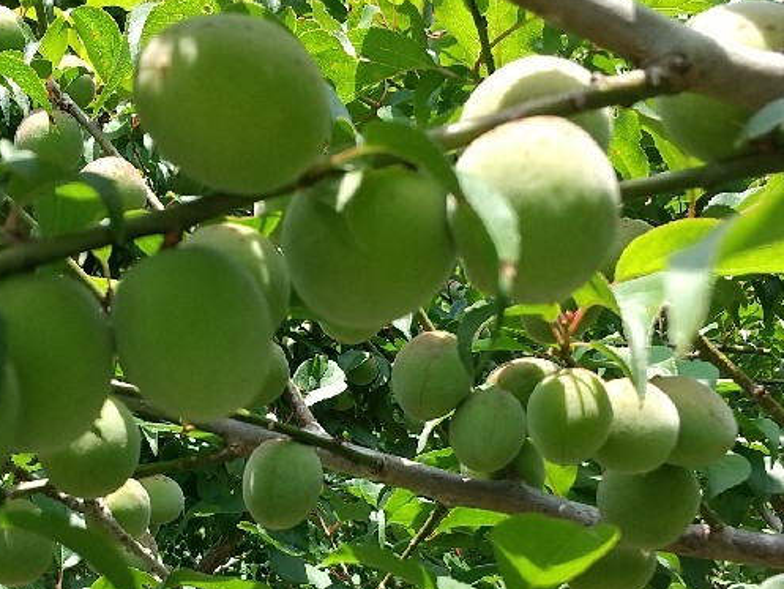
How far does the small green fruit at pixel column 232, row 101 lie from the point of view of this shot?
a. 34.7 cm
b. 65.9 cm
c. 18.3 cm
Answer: a
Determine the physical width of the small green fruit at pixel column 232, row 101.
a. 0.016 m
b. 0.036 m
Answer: b
